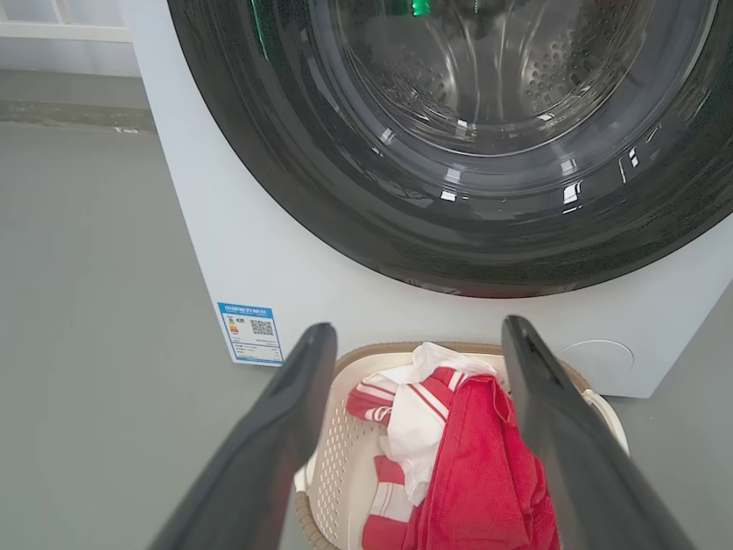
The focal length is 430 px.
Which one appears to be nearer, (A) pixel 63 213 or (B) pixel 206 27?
(B) pixel 206 27

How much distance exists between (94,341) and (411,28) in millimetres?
631

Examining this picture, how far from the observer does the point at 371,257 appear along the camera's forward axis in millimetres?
401

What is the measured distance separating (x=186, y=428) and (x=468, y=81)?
517mm

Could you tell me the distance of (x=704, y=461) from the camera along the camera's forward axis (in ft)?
1.551

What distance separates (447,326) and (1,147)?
121.5 cm

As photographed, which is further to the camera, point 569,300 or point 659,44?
point 569,300

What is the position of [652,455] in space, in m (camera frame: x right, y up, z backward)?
(0.352, -0.226, -0.484)

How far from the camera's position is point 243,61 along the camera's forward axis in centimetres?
31.7

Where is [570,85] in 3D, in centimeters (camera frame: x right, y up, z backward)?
(16.4, 15.4, -31.4)

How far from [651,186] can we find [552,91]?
11.3 cm

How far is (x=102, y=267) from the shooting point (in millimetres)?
806

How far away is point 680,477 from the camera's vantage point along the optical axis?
46.1 cm

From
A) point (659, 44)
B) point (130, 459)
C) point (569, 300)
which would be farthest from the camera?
point (130, 459)

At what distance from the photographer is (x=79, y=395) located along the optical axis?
610mm

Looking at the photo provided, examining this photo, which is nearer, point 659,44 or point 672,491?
point 659,44

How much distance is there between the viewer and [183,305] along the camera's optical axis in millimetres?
735

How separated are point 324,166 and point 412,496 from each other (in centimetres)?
33.9

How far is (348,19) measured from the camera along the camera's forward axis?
1.055ft

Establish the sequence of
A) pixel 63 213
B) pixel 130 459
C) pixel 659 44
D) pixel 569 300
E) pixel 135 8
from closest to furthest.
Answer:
1. pixel 659 44
2. pixel 135 8
3. pixel 569 300
4. pixel 130 459
5. pixel 63 213

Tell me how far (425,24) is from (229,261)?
313 millimetres

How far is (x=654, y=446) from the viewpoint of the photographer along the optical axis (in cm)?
49.2

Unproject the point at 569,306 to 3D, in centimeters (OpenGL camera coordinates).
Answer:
(22.5, -3.5, -44.6)
